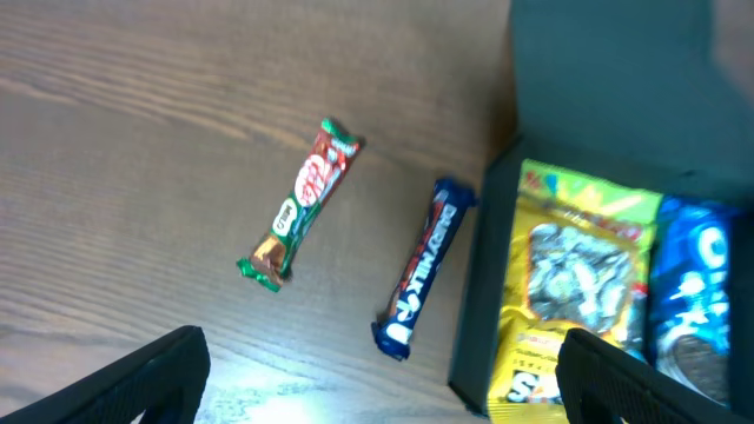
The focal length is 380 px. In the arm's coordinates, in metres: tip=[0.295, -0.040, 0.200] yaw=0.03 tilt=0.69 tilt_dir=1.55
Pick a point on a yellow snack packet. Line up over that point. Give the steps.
Yellow snack packet: at (582, 233)
Where the gripper would land: (366, 316)
Offset right in the picture ~ 0.150 m
Offset up in the picture ~ 0.060 m
Picture right, in the arm's axes = (cos(yaw), sin(yaw)) = (cos(0.03), sin(0.03)) = (1.000, 0.030)
Picture up, in the arm's axes = (-sin(yaw), cos(yaw)) = (-0.030, 1.000)
Move = offset right * picture right + offset up * picture up = 0.150 * (1.000, 0.030) + 0.060 * (-0.030, 1.000) = (0.148, 0.065) m
Target = tip + move = (0.295, -0.040) + (0.148, 0.065) = (0.443, 0.025) m
Length of the move = sqrt(0.148**2 + 0.065**2) = 0.162 m
Lined up before the move (within 0.02 m)? 0.162 >= 0.02, so no
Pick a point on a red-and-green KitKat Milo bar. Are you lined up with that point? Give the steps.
Red-and-green KitKat Milo bar: at (265, 266)
Where the gripper would land: (366, 316)
Offset right in the picture ~ -0.077 m
Offset up in the picture ~ 0.036 m
Picture right, in the arm's axes = (cos(yaw), sin(yaw)) = (cos(0.03), sin(0.03)) = (1.000, 0.030)
Picture up, in the arm's axes = (-sin(yaw), cos(yaw)) = (-0.030, 1.000)
Move = offset right * picture right + offset up * picture up = -0.077 * (1.000, 0.030) + 0.036 * (-0.030, 1.000) = (-0.078, 0.034) m
Target = tip + move = (0.295, -0.040) + (-0.078, 0.034) = (0.217, -0.006) m
Length of the move = sqrt((-0.078)**2 + 0.034**2) = 0.085 m
Lined up (within 0.02 m)? 0.085 >= 0.02, so no
